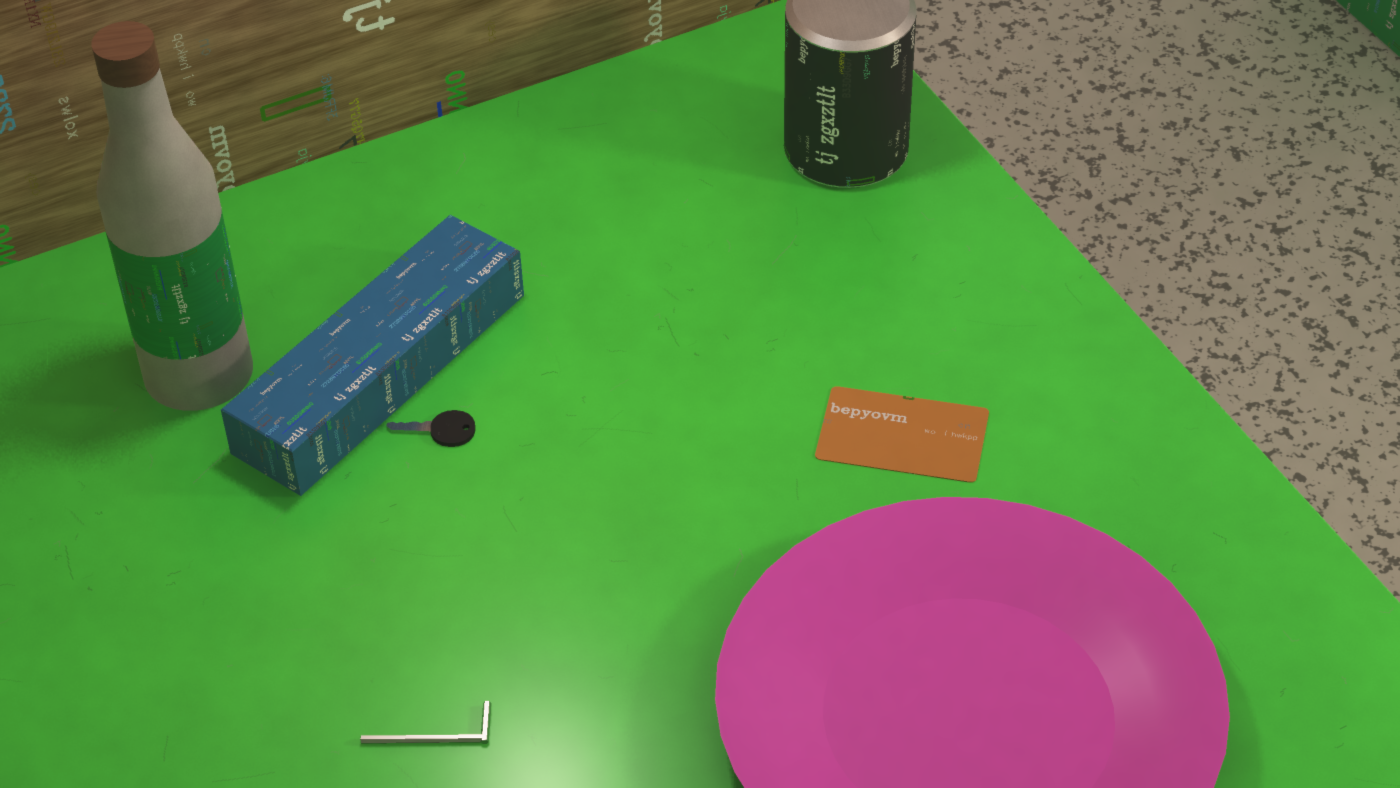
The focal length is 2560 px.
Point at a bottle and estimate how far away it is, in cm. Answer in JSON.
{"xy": [166, 234], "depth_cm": 129.2}
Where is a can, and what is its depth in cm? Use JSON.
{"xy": [848, 88], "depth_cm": 143.9}
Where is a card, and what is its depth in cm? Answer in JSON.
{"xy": [902, 434], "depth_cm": 136.5}
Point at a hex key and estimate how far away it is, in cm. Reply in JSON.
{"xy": [438, 738], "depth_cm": 123.1}
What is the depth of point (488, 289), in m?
1.41
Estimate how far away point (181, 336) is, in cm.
134.4
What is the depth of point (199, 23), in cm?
141.9
